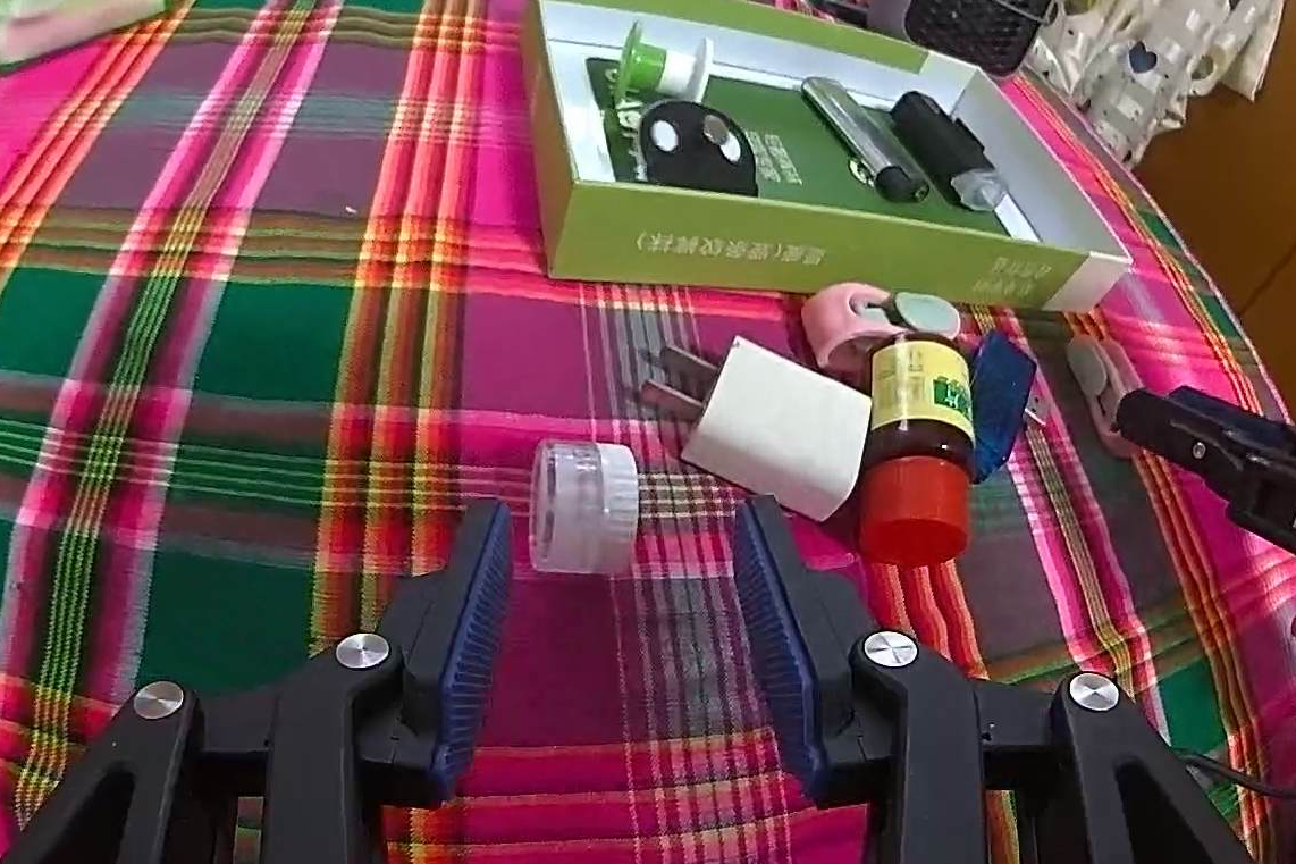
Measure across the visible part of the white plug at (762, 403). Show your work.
Real size ≈ 3.3 cm
Edge pixels: (728, 480), (784, 358)
Apparent size = √((784 − 728)² + (480 − 358)²) = 134 px
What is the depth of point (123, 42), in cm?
22.4
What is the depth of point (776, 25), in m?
0.288
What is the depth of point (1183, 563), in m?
0.182
